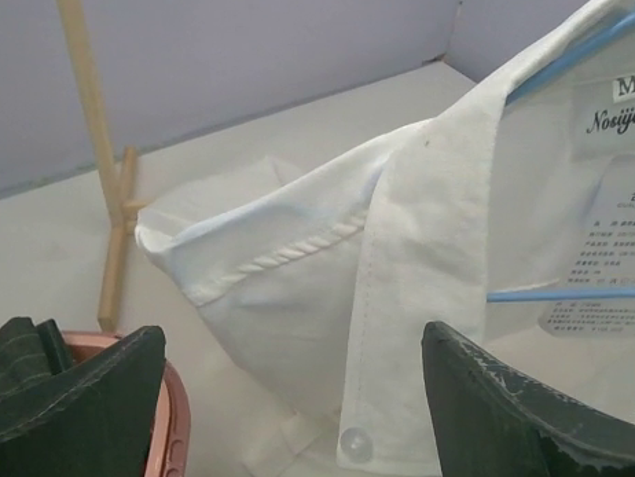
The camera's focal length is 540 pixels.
> The spot at pixel (88, 147) is how far from the camera?
70.1 centimeters
> Looking at this photo, what's the depth of the spot at pixel (44, 76)?
61.2 centimeters
> How much distance separates the camera from the spot at pixel (369, 25)?
86.8 centimeters
